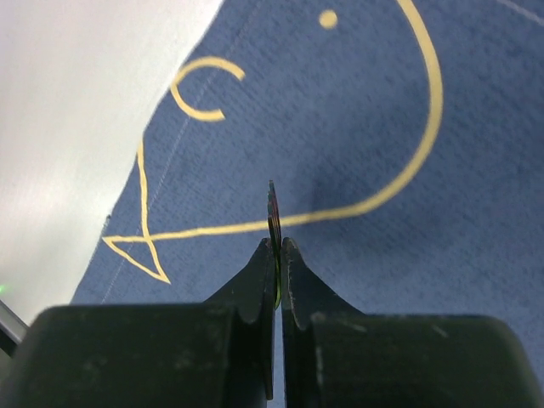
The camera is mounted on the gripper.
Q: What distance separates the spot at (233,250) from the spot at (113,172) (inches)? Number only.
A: 3.4
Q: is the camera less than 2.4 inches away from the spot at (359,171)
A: no
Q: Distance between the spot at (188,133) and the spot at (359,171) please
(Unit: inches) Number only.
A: 3.3
